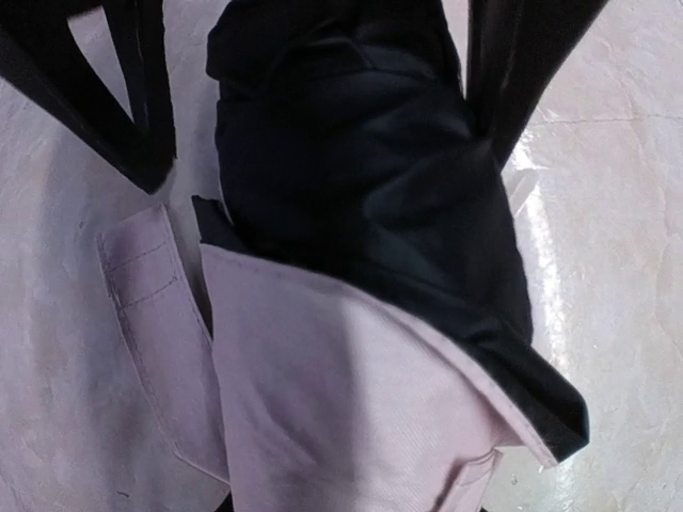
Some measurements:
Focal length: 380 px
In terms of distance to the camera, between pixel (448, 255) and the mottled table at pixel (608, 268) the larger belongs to the mottled table at pixel (608, 268).
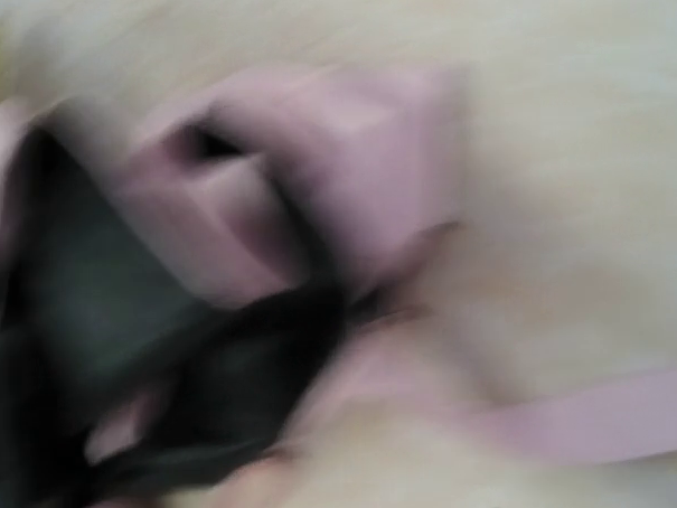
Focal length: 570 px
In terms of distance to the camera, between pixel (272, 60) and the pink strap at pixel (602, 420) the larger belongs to pixel (272, 60).
